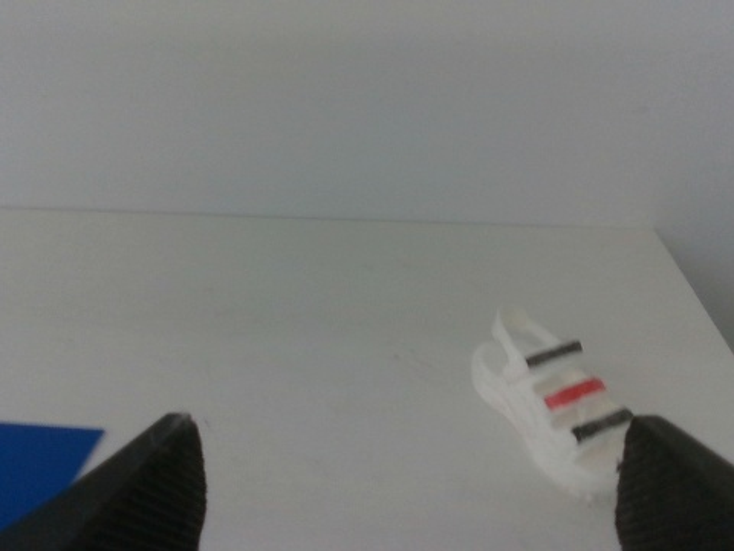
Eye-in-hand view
the shoe seen at column 551, row 401 approach depth from fingertips (cm) = 22
the shoe seen at column 551, row 401 L/R of the gripper = right
